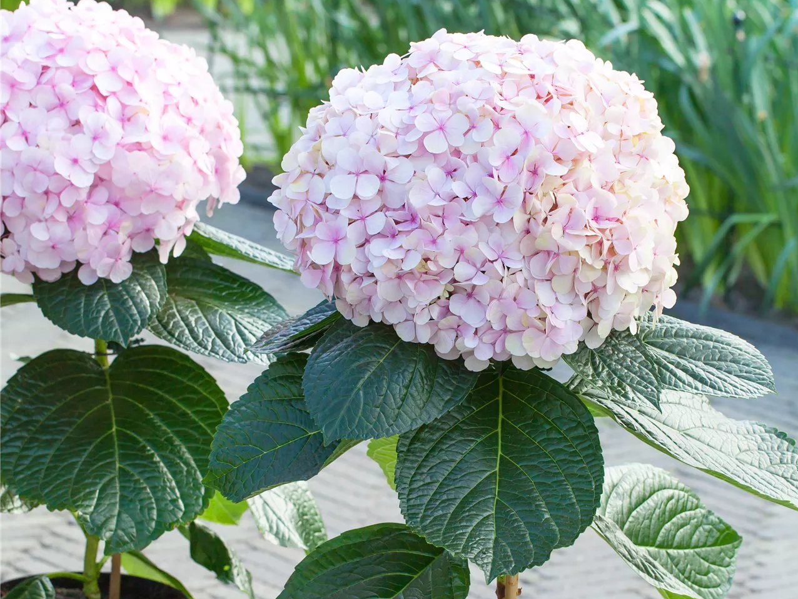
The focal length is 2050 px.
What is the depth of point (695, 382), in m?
1.088
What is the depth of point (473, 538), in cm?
106.9
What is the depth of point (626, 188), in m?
1.082
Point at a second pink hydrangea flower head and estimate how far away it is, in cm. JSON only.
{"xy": [487, 199], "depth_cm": 105.6}
